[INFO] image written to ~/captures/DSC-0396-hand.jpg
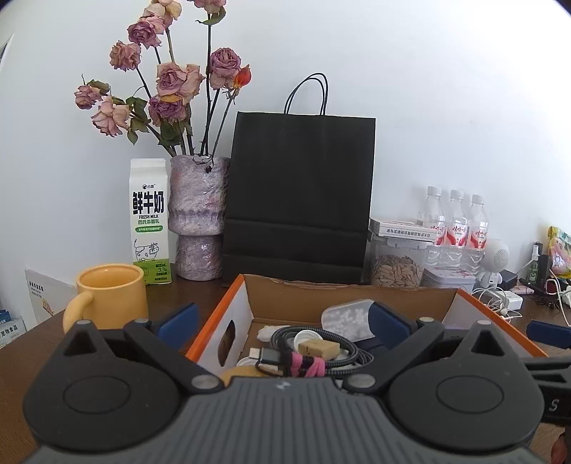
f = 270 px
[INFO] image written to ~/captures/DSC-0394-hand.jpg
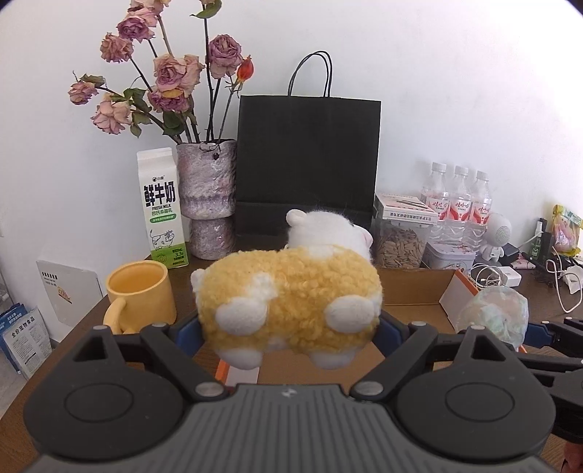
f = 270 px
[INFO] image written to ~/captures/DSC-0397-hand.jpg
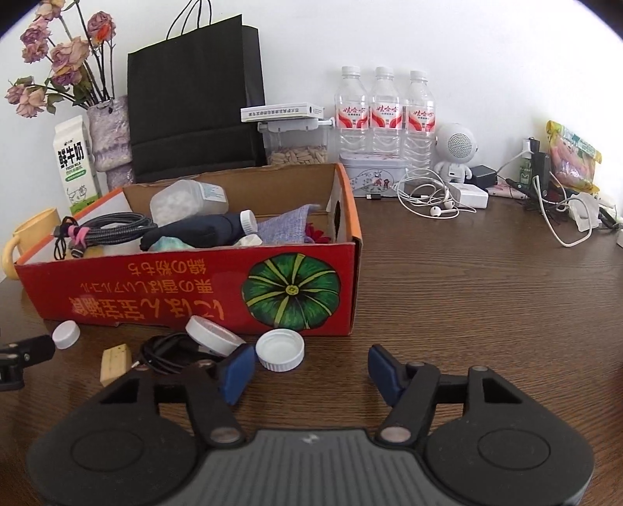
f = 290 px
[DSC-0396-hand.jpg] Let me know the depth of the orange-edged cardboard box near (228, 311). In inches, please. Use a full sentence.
The range from the camera to the orange-edged cardboard box near (228, 311) is 10.7 inches.

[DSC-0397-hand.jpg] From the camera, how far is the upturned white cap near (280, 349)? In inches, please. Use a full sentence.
The distance from the camera to the upturned white cap near (280, 349) comes out to 6.7 inches.

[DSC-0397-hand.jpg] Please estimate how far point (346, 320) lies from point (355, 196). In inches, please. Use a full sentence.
The 3D distance between point (346, 320) and point (355, 196) comes to 12.1 inches.

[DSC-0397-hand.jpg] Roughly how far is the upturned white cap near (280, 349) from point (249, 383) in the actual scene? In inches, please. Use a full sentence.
The upturned white cap near (280, 349) and point (249, 383) are 1.1 inches apart.

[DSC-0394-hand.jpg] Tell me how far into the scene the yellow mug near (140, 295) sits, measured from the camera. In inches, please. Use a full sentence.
The yellow mug near (140, 295) has a depth from the camera of 11.9 inches.

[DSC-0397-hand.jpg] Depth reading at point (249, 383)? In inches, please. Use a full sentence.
Point (249, 383) sits 6.2 inches from the camera.

